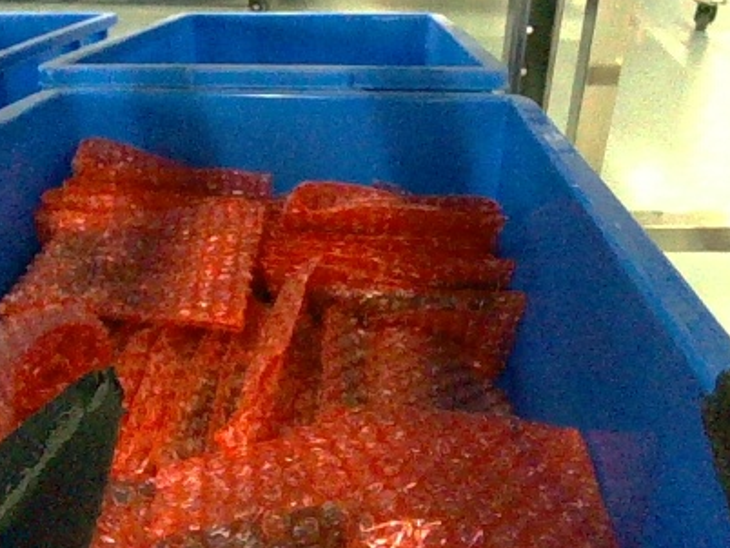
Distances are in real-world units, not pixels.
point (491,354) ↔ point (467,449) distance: 7.0 inches
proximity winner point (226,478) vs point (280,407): point (226,478)
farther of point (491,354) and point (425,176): point (425,176)
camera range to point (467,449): 10.3 inches
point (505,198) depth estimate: 19.2 inches
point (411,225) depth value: 17.2 inches
